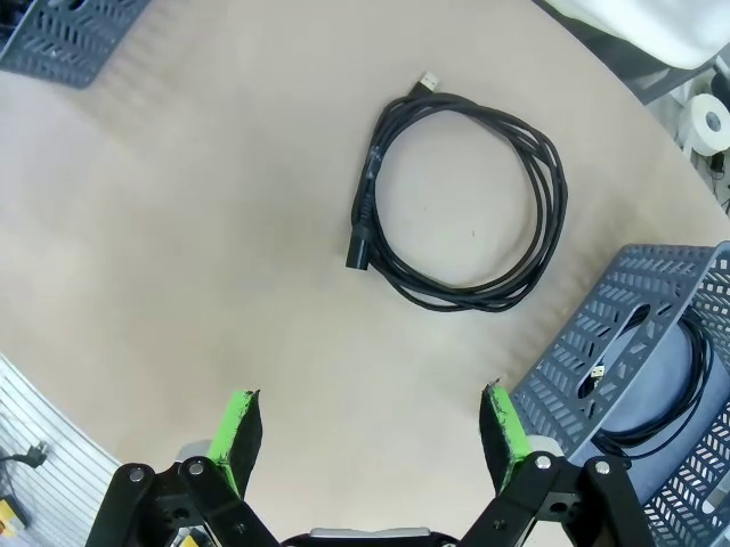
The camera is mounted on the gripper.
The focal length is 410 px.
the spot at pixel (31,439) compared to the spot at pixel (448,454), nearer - the spot at pixel (448,454)
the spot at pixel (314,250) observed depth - 321 millimeters
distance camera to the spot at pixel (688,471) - 347 millimeters
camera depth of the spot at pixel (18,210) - 309 millimeters
